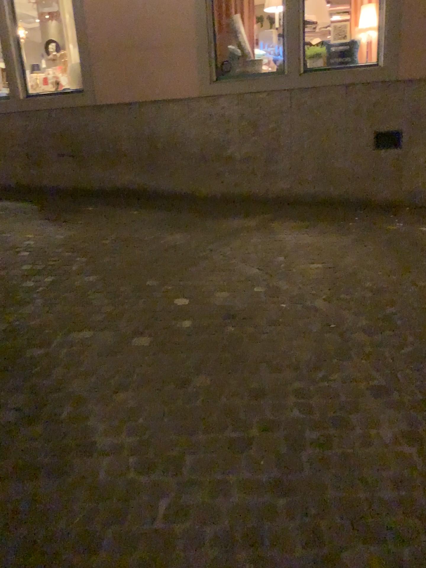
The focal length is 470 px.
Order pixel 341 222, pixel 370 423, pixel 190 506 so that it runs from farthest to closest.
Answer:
1. pixel 341 222
2. pixel 370 423
3. pixel 190 506

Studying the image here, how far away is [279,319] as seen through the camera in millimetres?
2844

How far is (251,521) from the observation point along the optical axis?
1.51 metres

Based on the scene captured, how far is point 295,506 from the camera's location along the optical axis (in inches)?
61.7

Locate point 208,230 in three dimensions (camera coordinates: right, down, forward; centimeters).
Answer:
(-3, -47, 466)

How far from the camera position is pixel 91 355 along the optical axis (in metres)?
2.48

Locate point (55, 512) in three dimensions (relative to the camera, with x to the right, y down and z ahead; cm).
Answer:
(-52, 77, 155)

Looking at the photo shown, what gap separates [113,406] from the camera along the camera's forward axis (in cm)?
208

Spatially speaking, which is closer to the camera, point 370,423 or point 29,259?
point 370,423

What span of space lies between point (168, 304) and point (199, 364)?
77cm

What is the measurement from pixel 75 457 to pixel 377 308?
199cm

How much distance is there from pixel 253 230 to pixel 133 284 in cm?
167

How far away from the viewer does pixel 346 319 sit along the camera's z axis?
9.27 ft

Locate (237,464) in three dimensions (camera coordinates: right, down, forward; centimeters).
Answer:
(9, 69, 174)

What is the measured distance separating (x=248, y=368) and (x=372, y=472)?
0.80 metres

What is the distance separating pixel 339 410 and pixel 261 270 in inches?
68.3

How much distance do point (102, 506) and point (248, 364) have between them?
1.03 meters

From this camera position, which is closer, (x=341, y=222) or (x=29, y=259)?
(x=29, y=259)

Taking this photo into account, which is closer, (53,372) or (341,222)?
(53,372)

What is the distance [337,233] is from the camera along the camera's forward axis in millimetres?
4469

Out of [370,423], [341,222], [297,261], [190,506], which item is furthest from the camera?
[341,222]

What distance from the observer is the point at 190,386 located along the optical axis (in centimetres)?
220

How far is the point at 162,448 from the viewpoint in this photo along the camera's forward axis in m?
1.82
